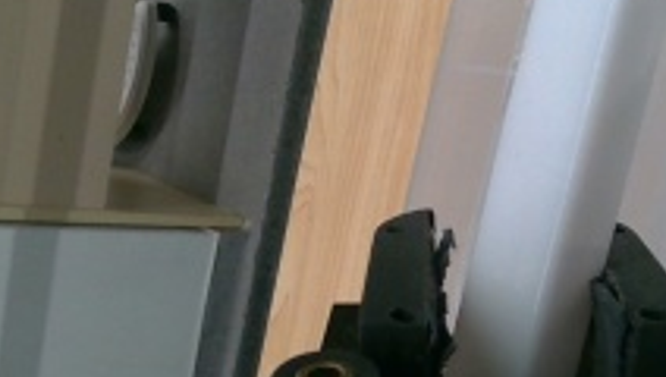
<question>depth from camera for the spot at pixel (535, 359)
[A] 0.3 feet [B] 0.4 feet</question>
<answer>A</answer>
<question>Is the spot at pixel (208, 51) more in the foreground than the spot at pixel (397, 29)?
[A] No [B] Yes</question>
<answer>A</answer>
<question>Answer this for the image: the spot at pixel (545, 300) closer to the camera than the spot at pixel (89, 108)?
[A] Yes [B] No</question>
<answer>A</answer>
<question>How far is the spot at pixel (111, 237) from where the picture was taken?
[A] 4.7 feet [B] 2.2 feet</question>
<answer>A</answer>
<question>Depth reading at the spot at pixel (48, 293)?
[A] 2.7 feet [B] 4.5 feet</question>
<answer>B</answer>
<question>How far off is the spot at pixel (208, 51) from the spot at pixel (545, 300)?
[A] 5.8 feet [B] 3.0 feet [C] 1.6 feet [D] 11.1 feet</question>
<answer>A</answer>
